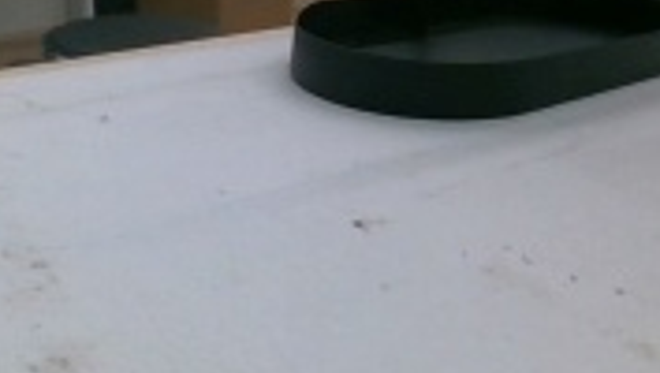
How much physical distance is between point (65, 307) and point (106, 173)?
10.1 centimetres

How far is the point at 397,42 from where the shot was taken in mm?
547

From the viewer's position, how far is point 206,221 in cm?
29.5

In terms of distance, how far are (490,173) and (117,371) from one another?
19.7 cm

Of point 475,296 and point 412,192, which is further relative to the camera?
point 412,192

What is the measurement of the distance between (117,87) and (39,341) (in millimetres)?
234

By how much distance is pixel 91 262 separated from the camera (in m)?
0.263

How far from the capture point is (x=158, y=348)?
0.731 feet

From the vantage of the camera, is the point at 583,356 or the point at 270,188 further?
the point at 270,188

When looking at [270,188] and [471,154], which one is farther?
[471,154]

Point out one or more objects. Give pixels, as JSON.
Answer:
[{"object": "tray", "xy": [494, 50]}]

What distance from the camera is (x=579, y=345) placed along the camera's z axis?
24.2 centimetres

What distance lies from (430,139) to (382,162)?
1.57 inches

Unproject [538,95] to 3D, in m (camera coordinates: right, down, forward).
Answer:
(0.106, -0.048, 0.432)

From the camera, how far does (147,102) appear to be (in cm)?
41.3

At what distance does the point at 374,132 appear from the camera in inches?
15.53

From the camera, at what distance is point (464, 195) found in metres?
0.332

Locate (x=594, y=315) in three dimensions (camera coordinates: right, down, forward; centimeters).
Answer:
(7.9, 3.9, 25.8)
